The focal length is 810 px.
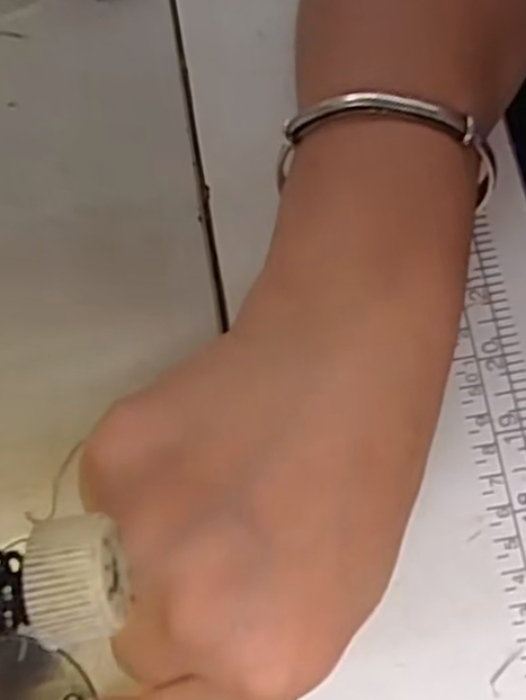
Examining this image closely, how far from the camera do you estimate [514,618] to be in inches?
9.40

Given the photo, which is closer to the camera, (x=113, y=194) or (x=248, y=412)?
(x=248, y=412)

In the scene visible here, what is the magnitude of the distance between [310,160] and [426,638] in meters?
0.14

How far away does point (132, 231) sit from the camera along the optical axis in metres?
0.29

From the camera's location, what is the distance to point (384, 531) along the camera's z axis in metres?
0.20

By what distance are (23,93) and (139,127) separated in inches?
1.83

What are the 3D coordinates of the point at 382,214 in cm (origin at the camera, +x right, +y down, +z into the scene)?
(3.1, -3.5, 20.8)

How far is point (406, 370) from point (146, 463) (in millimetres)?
66

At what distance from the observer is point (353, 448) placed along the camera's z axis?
0.625 feet

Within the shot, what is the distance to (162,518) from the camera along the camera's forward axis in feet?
0.59

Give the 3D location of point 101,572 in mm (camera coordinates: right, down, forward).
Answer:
(-25, 35, 127)

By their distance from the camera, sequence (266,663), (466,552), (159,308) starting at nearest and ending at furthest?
(266,663) → (466,552) → (159,308)

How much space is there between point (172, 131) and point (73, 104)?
3.9cm

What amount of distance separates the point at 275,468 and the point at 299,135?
0.321ft

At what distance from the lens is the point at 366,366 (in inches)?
7.58

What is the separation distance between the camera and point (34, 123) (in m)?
0.31

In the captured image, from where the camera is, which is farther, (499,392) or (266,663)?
(499,392)

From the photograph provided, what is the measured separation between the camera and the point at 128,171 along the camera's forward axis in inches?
11.81

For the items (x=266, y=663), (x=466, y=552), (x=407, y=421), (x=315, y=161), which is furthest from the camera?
(x=466, y=552)

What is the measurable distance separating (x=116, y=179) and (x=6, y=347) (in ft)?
0.24

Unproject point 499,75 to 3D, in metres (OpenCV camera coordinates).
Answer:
(0.073, -0.084, 0.247)

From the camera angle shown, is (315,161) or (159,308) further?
(159,308)

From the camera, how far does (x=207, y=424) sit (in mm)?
189
